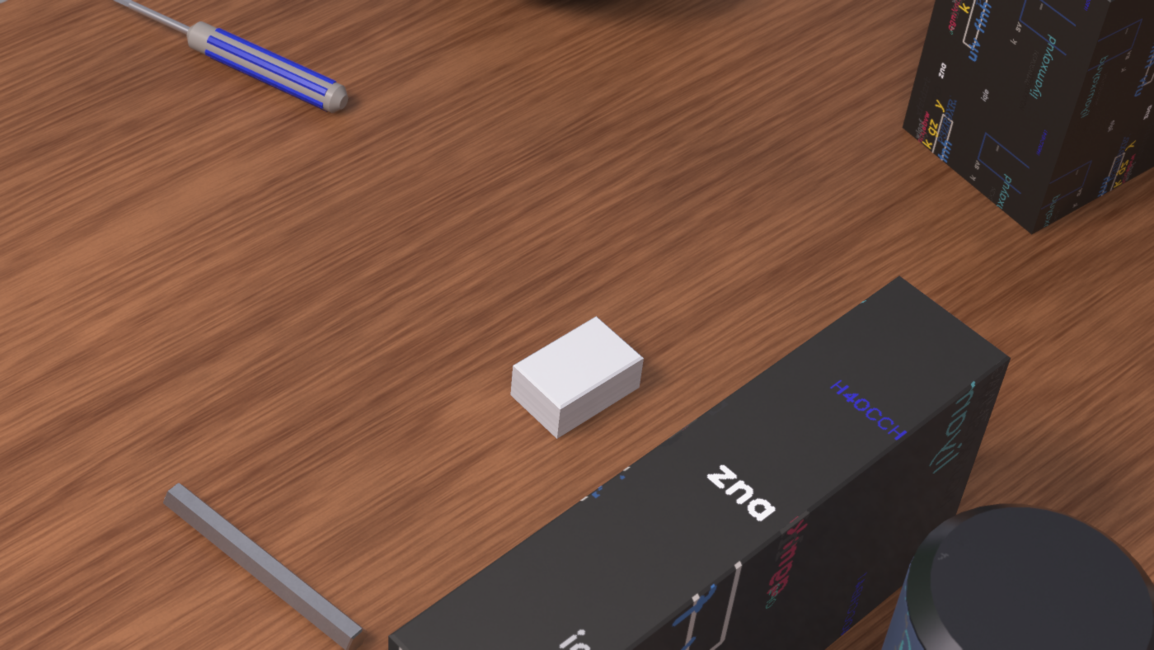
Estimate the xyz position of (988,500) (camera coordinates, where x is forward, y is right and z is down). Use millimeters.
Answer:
(597, 121, 51)

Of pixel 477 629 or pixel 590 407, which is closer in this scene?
pixel 477 629

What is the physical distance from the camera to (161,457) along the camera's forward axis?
1.915ft

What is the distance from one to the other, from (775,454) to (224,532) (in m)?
0.162

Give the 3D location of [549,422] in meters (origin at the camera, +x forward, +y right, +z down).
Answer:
(0.598, -0.008, 0.029)

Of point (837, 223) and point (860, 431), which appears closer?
point (860, 431)

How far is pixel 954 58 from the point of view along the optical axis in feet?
2.194

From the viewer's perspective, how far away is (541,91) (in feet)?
2.313

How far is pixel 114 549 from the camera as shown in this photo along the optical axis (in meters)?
0.561

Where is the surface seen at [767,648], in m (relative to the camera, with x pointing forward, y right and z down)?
(0.519, 0.049, 0.083)

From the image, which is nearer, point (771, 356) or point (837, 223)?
point (771, 356)

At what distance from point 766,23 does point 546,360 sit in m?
0.200

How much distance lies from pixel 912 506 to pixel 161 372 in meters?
0.226

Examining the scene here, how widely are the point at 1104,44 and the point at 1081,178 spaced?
0.064 meters

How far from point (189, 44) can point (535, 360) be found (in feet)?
0.623

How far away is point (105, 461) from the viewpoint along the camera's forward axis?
1.907 feet

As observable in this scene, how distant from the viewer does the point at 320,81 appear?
0.684m

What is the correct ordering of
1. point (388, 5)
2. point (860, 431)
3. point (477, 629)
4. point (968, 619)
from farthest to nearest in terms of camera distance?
1. point (388, 5)
2. point (860, 431)
3. point (477, 629)
4. point (968, 619)

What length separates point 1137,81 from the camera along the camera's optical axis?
0.650 m

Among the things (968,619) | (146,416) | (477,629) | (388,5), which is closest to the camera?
(968,619)

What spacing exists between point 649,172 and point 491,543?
0.164 metres

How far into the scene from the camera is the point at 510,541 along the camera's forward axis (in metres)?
0.573

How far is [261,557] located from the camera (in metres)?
0.554
